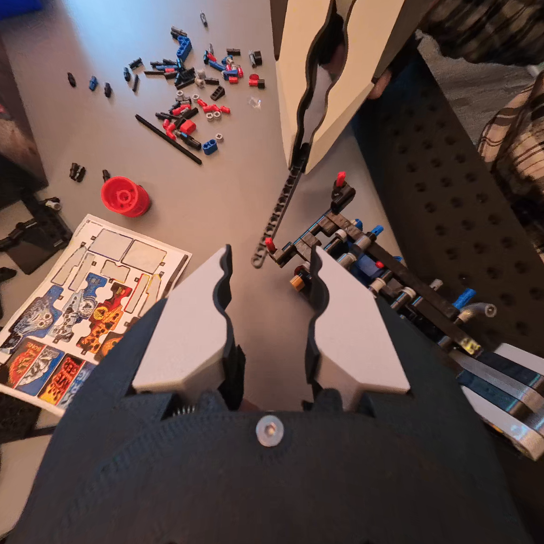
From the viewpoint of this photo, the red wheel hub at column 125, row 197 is 0.20 metres away.
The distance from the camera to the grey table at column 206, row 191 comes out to 0.22 metres.
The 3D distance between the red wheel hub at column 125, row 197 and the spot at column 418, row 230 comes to 0.26 metres.
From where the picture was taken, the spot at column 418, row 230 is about 0.19 metres away.
